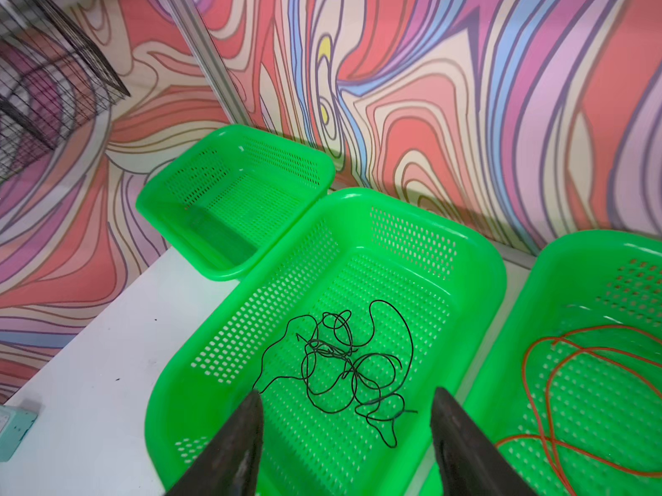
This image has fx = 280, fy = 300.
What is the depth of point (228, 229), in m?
0.58
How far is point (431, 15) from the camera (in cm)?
29.9
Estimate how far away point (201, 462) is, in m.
0.07
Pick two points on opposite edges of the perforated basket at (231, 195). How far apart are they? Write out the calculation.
Physical size ≈ 26.7 cm
Edge pixels: (176, 248), (285, 139)
Apparent size = √((285 - 176)² + (248 - 139)²) = 154 px
